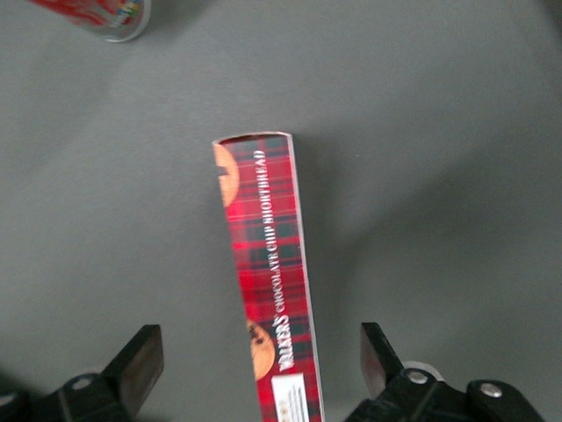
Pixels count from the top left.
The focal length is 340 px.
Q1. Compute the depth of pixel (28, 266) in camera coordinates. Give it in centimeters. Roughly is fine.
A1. 30cm.

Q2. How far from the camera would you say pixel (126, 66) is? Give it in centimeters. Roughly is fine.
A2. 26cm.

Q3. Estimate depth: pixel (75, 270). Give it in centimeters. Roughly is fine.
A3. 30cm.

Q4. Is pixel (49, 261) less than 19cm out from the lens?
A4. No.

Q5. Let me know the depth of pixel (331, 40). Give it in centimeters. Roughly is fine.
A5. 25cm.

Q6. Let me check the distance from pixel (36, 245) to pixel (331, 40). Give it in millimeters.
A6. 294mm.

